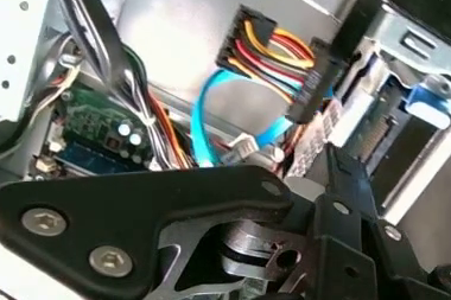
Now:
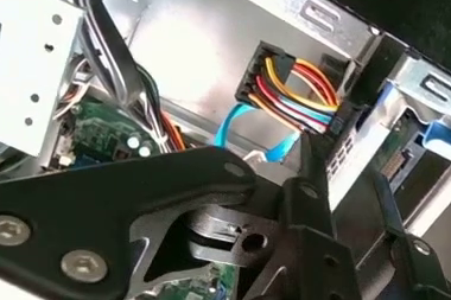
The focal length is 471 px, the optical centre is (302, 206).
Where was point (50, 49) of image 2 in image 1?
[25, 7]
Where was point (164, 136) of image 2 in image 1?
[152, 118]
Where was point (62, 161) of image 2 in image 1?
[52, 148]
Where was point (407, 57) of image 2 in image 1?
[385, 12]
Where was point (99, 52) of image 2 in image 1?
[84, 28]
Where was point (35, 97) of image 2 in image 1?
[11, 59]
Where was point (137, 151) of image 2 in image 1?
[127, 138]
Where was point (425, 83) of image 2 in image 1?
[404, 40]
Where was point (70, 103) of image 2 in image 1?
[60, 89]
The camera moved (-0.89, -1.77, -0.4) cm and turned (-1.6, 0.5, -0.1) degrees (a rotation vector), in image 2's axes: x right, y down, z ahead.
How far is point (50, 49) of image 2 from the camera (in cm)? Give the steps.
In image 1: (25, 7)
Lens distortion: small
With the camera's turn undone = (25, 7) rotated by (1.6, -0.5, 0.1) degrees = (16, -10)
Shift in y = -10 − 49 = -59 px
Pixels from centre = -10 − 206 = -216 px
Depth = (focal length × move down − pixels from centre × move ahead) ÷ shift = (471 × (-1.77) − (-216) × (-0.4)) ÷ (-59) = (-833.67 − 86.4) ÷ (-59) = -920.07 ÷ (-59) = 15.6 cm
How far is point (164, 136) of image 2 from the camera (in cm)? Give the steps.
In image 1: (152, 118)
Lens distortion: small
With the camera's turn undone = (152, 118) rotated by (1.6, -0.5, 0.1) degrees = (147, 104)
Shift in y = 104 − 136 = -32 px
Pixels from centre = 104 − 206 = -102 px
Depth = (focal length × move down − pixels from centre × move ahead) ÷ shift = (471 × (-1.77) − (-102) × (-0.4)) ÷ (-32) = (-833.67 − 40.8) ÷ (-32) = -874.47 ÷ (-32) = 27.3 cm
